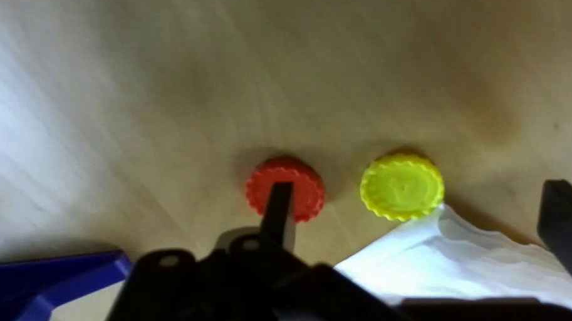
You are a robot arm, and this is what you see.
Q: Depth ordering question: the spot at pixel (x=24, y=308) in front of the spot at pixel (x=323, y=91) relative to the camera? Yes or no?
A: No
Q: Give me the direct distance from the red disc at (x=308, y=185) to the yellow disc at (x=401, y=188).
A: 3.7 cm
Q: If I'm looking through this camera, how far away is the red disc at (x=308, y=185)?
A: 18.3 cm
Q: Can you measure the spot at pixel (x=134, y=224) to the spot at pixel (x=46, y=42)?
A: 9.3 cm
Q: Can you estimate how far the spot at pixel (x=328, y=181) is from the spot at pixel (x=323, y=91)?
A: 4.3 cm
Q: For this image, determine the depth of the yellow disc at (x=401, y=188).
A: 17.6 cm
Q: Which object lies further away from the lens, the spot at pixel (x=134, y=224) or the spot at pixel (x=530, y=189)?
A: The spot at pixel (x=134, y=224)
